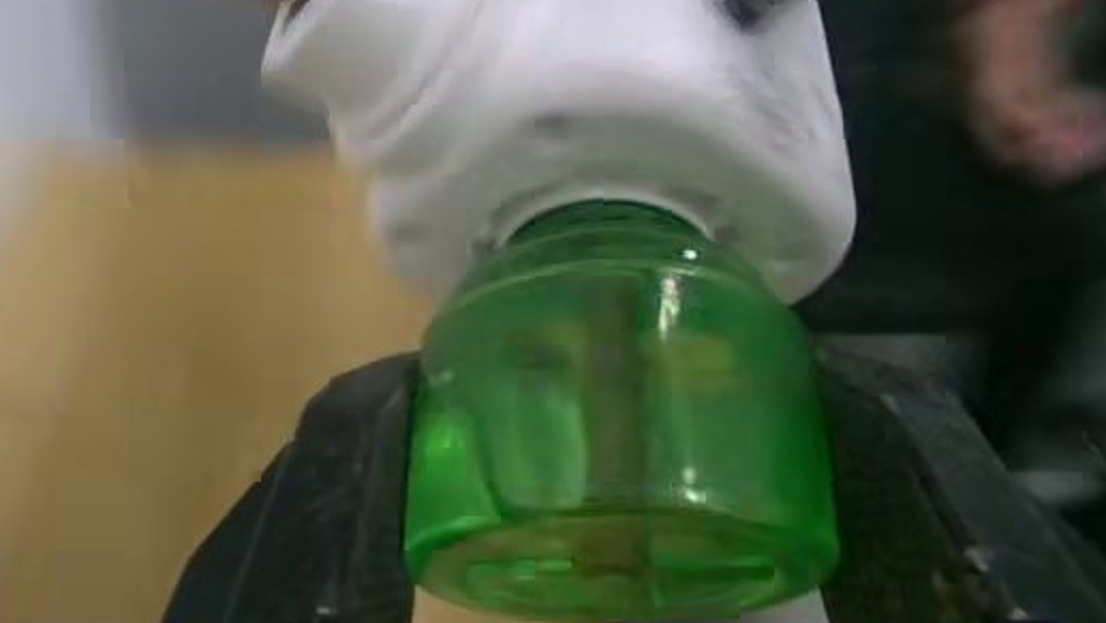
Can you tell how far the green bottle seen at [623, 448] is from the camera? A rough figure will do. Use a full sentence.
The green bottle seen at [623, 448] is at a depth of 0.07 meters.

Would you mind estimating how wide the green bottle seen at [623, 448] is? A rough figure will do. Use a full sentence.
A grasp on the green bottle seen at [623, 448] requires a jaw opening of about 0.04 meters.

